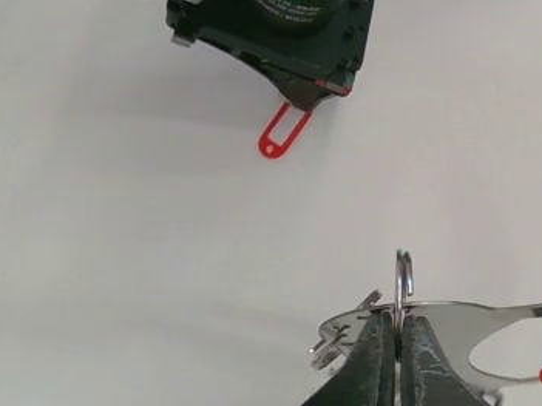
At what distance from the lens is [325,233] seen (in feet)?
1.396

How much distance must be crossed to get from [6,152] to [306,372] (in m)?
0.305

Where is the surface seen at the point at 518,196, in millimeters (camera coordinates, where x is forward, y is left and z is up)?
(380, -148, 4)

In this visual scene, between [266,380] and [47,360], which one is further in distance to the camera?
[47,360]

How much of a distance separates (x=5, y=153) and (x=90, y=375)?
19.6 cm

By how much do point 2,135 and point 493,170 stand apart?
0.383 meters

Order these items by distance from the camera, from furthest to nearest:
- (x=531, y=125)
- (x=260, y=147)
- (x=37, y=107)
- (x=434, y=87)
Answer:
(x=37, y=107) > (x=260, y=147) > (x=434, y=87) > (x=531, y=125)

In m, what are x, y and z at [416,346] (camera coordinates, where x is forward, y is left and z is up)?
(0.117, -0.026, -0.026)

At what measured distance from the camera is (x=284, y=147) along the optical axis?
45.3 centimetres

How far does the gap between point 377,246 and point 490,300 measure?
7.8cm

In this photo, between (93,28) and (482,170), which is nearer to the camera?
(482,170)

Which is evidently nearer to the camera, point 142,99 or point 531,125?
point 531,125

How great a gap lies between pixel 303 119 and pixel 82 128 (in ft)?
0.588

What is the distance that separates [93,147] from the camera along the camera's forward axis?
527mm

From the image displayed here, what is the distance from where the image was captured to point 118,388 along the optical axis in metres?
0.455

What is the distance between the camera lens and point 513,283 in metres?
0.366

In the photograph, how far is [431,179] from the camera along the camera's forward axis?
406 mm

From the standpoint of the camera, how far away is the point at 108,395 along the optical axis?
456 millimetres

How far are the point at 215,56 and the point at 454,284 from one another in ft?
0.809

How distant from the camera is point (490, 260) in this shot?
0.375 metres

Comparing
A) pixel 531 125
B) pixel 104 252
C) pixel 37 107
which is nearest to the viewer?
pixel 531 125

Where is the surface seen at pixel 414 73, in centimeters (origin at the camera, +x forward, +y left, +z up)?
(43.4, -9.5, 8.5)

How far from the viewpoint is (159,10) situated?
0.542 meters
